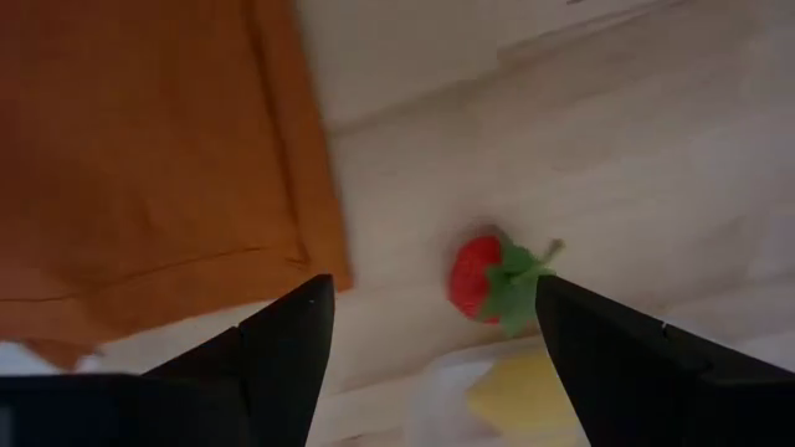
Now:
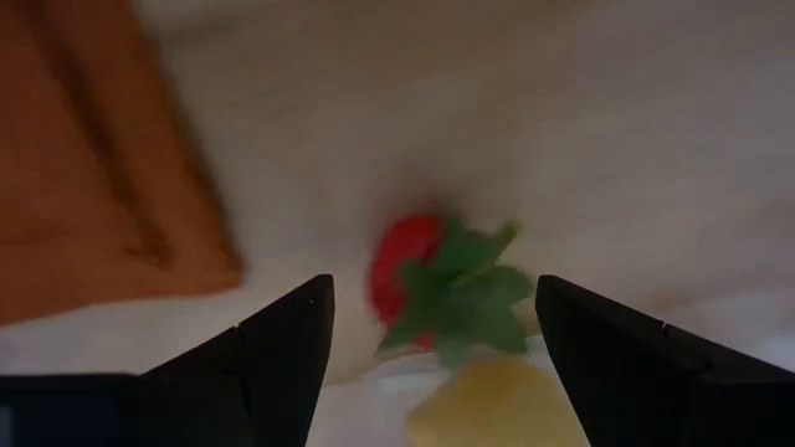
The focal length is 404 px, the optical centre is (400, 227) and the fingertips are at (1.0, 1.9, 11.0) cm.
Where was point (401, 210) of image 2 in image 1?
[472, 234]
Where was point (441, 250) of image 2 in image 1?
[502, 257]
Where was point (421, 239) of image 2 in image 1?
[487, 253]
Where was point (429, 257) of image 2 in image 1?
[493, 262]
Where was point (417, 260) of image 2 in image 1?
[485, 264]
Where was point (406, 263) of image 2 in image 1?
[477, 266]
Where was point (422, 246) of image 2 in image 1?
[488, 257]
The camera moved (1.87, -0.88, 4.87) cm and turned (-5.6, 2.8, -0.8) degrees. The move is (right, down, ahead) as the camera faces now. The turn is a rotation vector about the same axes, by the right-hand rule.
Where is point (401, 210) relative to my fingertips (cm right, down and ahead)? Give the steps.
In image 1: (472, 234)
Lens distortion: small
With the camera's turn undone = (472, 234) rotated by (5.6, -2.8, 0.8) degrees = (452, 195)
Disparity in x = 452 - 401 = 51 px
Pixels from centre = 452 - 400 = 52 px
Depth = (focal length * move right - pixels from centre * move ahead) / disparity = (404 * 1.87 - 52 * 4.87) / 51 = (755.48 - 253.24) / 51 = 502.24 / 51 = 9.8 cm
Right of the camera = (x - centre x) * depth / focal length = (401 - 400) * 9.8 / 404 = 0.0 cm
Down from the camera = (y - centre y) * depth / focal length = (210 - 227) * 9.8 / 404 = -0.4 cm
Offset = (right, down, depth) - fingertips = (0.0, -0.4, 9.8) - (1.0, 1.9, 11.0) = (-1.0, -2.3, -1.2) cm
Would closing now pinch that exact spot? no
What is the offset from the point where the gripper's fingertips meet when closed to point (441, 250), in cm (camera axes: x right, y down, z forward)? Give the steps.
In image 1: (502, 257)
Lens distortion: small
With the camera's turn undone = (502, 257) rotated by (5.6, -2.8, 0.8) degrees = (481, 219)
Disparity in x = 481 - 441 = 40 px
Pixels from centre = 481 - 400 = 81 px
Depth = (focal length * move right - pixels from centre * move ahead) / disparity = (404 * 1.87 - 81 * 4.87) / 40 = (755.48 - 394.47) / 40 = 361.01 / 40 = 9.0 cm
Right of the camera = (x - centre x) * depth / focal length = (441 - 400) * 9.0 / 404 = 0.9 cm
Down from the camera = (y - centre y) * depth / focal length = (250 - 227) * 9.0 / 404 = 0.5 cm
Offset = (right, down, depth) - fingertips = (0.9, 0.5, 9.0) - (1.0, 1.9, 11.0) = (-0.1, -1.4, -2.0) cm
Would closing now pinch that exact spot? no
